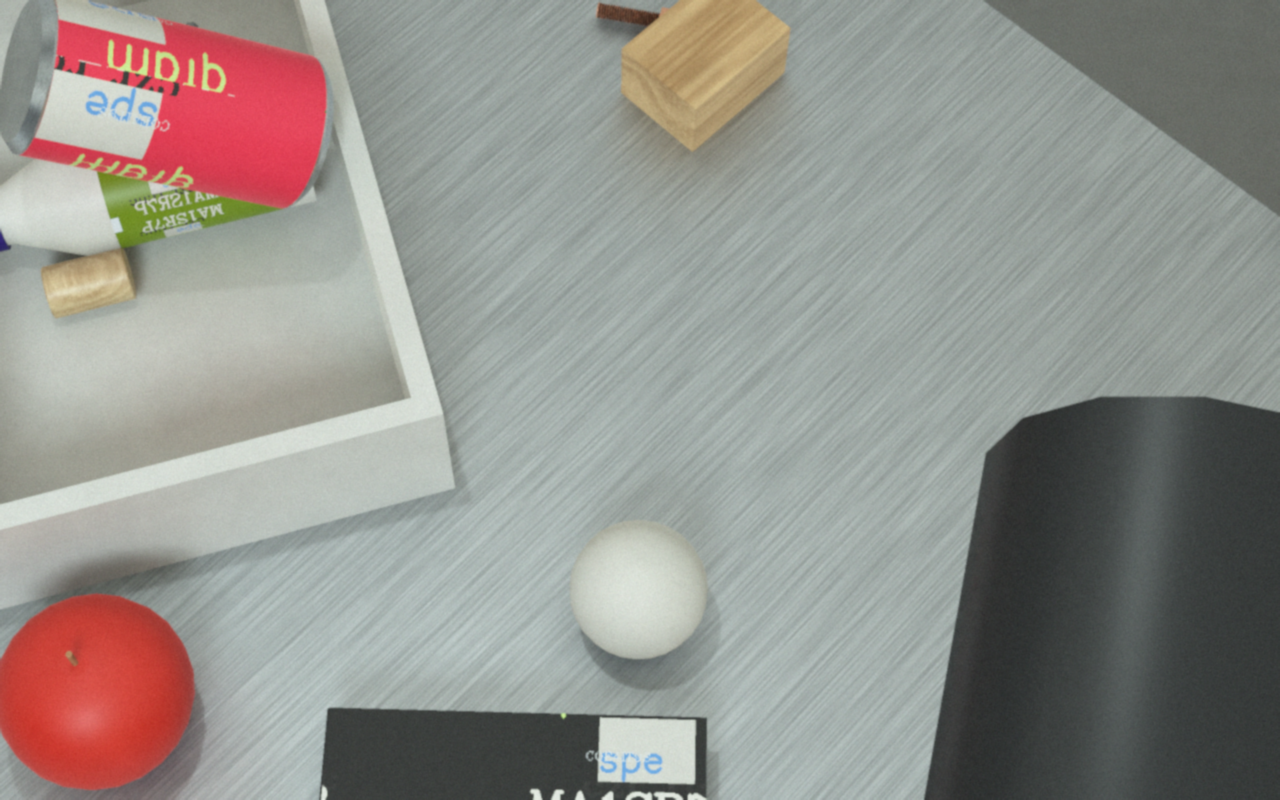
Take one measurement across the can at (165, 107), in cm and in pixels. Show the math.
Actual span ≈ 6.4 cm
Edge pixels: (151, 181), (182, 24)
Span in the image = √((182 - 151)² + (181 - 24)²) = 160 px
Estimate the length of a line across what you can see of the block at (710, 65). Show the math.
Actual span ≈ 5.7 cm
Edge pixels: (665, 13), (745, 105)
Span in the image = √((745 - 665)² + (105 - 13)²) = 122 px
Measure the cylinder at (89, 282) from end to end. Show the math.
Actual span ≈ 3.8 cm
Edge pixels: (45, 293), (131, 272)
Span in the image = √((131 - 45)² + (293 - 272)²) = 89 px
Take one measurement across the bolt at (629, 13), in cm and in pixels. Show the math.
Actual span ≈ 3.0 cm
Edge pixels: (596, 11), (658, 16)
Span in the image = √((658 - 596)² + (16 - 11)²) = 62 px
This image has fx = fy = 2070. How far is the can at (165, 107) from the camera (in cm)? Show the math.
Distance = focal length × actual span / span in the image = 2070 × 6.4 / 160 = 82.8 cm
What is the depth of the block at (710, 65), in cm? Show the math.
Distance = focal length × actual span / span in the image = 2070 × 5.7 / 122 = 96.7 cm
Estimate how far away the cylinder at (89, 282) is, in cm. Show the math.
Distance = focal length × actual span / span in the image = 2070 × 3.8 / 89 = 88.4 cm
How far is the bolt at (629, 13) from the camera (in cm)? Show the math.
Distance = focal length × actual span / span in the image = 2070 × 3.0 / 62 = 100.2 cm
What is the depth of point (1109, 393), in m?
0.921
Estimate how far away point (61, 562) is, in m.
0.846
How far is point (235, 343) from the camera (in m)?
0.922
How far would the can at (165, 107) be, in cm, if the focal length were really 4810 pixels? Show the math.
Distance = focal length × actual span / span in the image = 4810 × 6.4 / 160 = 192.4 cm
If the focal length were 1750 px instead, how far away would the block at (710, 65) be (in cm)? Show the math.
Distance = focal length × actual span / span in the image = 1750 × 5.7 / 122 = 81.8 cm
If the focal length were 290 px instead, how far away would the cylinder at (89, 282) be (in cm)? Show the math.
Distance = focal length × actual span / span in the image = 290 × 3.8 / 89 = 12.4 cm
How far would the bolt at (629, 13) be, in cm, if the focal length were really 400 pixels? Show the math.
Distance = focal length × actual span / span in the image = 400 × 3.0 / 62 = 19.4 cm
